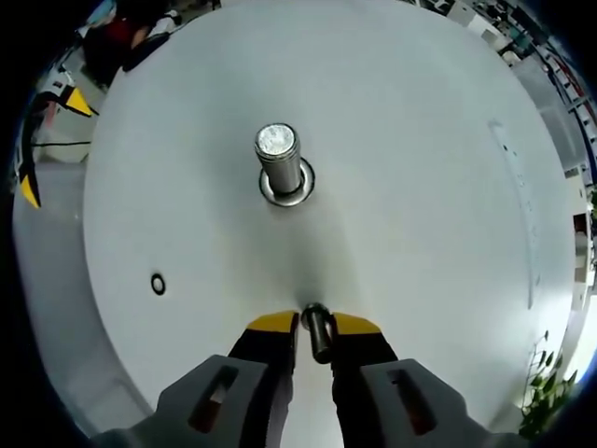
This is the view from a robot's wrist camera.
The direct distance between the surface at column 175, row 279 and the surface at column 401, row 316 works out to 7.2 inches.
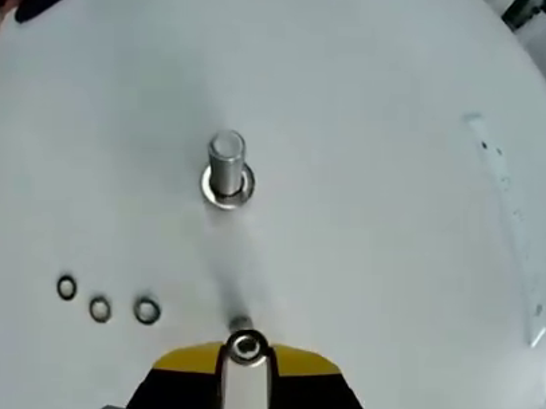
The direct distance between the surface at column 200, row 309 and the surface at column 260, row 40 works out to 9.8 inches.
